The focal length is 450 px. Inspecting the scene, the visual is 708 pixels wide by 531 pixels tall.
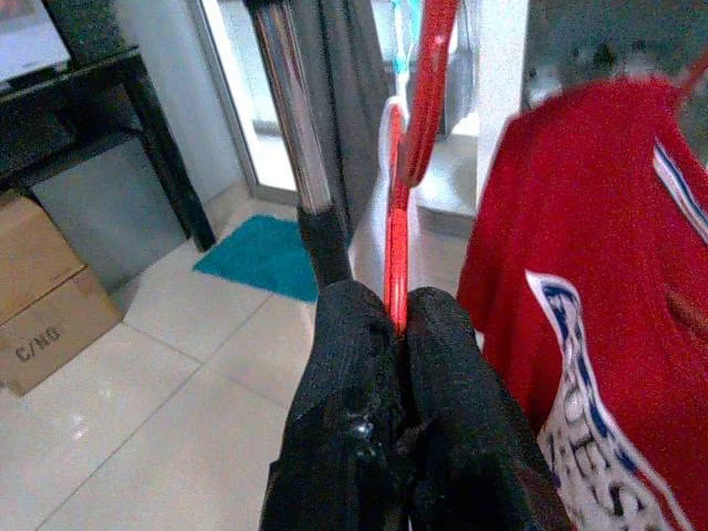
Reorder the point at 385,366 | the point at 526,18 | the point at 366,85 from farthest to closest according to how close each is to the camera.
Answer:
1. the point at 366,85
2. the point at 526,18
3. the point at 385,366

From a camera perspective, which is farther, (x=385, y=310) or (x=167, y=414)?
(x=167, y=414)

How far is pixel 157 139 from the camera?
1293mm

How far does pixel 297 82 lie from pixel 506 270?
0.20 meters

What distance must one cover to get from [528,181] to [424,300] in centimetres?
21.5

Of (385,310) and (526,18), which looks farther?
(526,18)

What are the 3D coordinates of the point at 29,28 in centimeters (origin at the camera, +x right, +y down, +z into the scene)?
(-72.4, -51.9, 98.7)

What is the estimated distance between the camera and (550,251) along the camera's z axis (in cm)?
27.3

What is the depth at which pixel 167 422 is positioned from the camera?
103.1cm

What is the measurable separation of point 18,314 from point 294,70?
123.1 centimetres

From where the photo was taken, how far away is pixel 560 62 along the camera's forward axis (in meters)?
0.61

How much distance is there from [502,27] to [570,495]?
1.772 feet

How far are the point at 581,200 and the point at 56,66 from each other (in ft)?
4.08

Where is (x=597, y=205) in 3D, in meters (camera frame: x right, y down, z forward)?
(0.122, -0.028, 0.224)

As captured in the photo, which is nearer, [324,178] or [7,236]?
[324,178]

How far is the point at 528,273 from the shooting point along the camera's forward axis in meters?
0.30

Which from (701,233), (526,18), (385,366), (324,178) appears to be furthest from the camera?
(526,18)

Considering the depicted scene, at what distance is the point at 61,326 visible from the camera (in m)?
1.20

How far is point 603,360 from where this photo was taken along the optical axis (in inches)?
9.88

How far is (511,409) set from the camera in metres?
0.06

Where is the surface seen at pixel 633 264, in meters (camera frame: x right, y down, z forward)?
(0.134, 0.002, 0.214)

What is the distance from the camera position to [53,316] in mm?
1176
